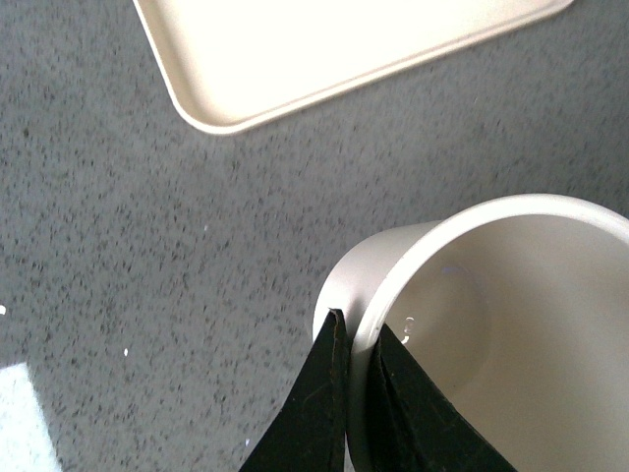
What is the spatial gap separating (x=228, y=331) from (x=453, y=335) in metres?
0.13

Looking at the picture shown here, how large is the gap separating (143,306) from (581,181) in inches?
11.63

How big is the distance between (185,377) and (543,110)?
0.962 ft

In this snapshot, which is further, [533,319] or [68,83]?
[68,83]

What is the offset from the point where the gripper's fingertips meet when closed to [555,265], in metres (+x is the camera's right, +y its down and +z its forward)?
(0.067, -0.014, 0.020)

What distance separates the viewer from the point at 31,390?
224 millimetres

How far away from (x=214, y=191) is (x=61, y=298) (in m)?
0.11

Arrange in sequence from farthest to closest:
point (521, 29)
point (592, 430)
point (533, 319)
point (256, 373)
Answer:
point (521, 29), point (256, 373), point (533, 319), point (592, 430)

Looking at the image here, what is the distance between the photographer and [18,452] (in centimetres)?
21.8

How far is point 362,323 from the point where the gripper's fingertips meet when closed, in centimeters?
1.9

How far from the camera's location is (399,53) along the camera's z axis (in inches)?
10.66

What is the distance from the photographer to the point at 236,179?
0.823ft

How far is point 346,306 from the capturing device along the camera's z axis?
0.345 feet

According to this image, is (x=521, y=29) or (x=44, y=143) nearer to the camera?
(x=44, y=143)

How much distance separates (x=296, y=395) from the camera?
0.231 ft

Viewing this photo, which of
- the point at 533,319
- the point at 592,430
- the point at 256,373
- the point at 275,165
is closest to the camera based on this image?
the point at 592,430

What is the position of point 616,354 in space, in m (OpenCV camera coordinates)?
(0.089, 0.033, 0.115)

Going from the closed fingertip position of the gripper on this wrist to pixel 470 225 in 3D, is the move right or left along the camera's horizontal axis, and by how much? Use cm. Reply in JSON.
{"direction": "right", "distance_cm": 2.3}

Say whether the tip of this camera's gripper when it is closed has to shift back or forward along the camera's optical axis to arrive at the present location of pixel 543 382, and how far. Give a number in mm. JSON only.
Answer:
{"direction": "forward", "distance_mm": 34}

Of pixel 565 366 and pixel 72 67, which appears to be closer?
pixel 565 366

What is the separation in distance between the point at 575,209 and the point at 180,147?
0.751ft

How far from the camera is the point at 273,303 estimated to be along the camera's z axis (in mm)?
239

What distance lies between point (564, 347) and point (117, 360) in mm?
225

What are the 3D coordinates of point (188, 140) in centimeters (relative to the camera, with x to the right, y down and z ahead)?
(-8.2, -6.6, 25.4)

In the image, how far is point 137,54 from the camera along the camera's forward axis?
0.865ft

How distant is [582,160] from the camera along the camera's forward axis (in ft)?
0.87

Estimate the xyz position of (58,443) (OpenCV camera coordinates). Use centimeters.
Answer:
(-14.4, 11.4, 22.0)
